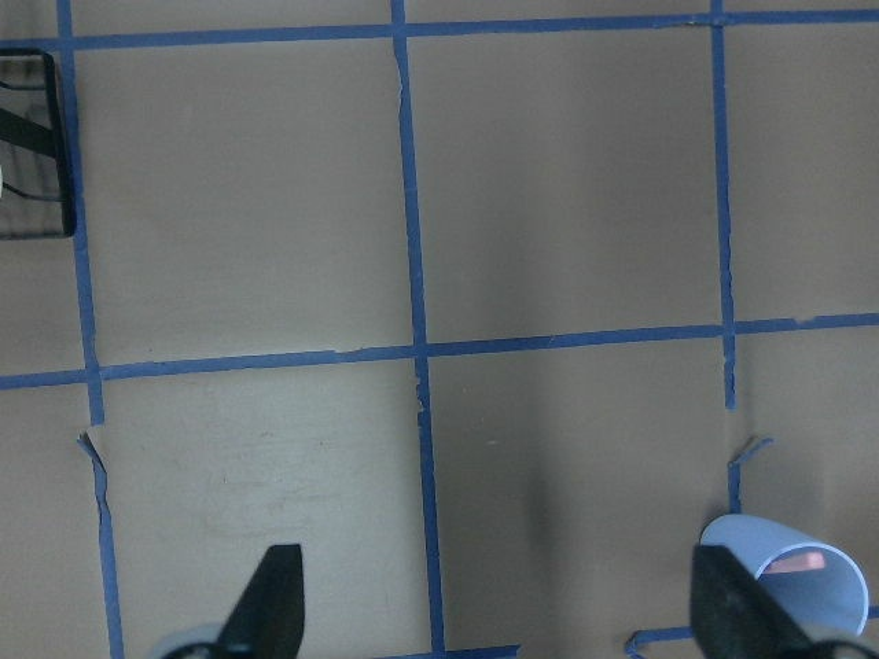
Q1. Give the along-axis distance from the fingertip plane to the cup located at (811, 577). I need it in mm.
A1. Around 270 millimetres.

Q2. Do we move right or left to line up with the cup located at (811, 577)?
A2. Right.

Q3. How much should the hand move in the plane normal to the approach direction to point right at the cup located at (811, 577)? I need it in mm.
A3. 245 millimetres to the right, 144 millimetres down.

